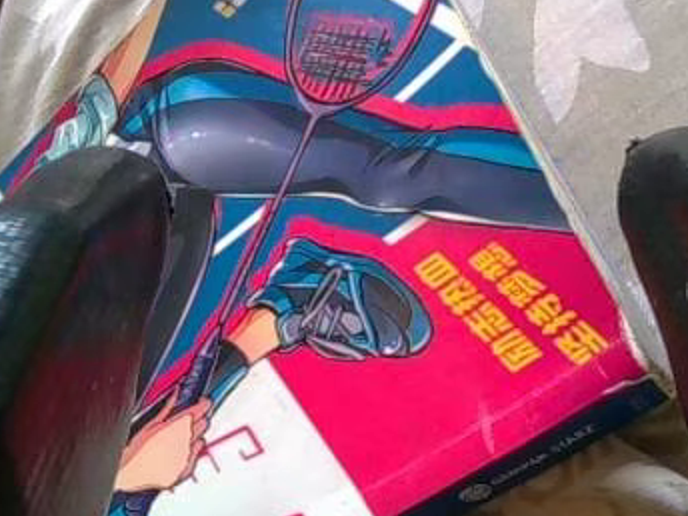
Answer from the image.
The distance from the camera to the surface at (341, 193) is 0.16 meters.
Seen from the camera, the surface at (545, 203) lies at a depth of 0.12 meters.
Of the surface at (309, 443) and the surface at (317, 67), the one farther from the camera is the surface at (317, 67).
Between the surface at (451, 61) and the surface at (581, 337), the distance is 0.06 meters.
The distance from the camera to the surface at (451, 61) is 0.15 meters.
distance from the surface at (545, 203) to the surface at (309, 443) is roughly 0.06 meters
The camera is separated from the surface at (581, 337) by 0.11 meters.
